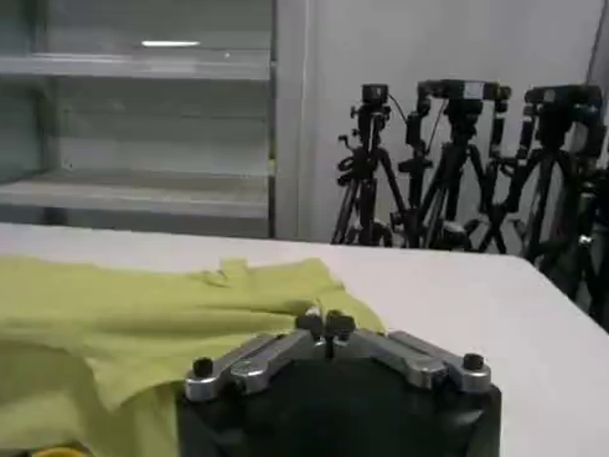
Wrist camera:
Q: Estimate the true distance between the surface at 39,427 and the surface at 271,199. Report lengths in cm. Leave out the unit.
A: 77.4
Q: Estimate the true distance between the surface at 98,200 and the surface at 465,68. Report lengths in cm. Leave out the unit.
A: 133.0
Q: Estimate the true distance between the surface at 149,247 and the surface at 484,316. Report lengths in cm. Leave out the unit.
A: 47.8
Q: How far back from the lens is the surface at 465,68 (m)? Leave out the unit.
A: 1.511
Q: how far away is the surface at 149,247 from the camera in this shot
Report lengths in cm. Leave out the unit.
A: 63.1
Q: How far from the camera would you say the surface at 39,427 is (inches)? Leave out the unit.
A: 10.9
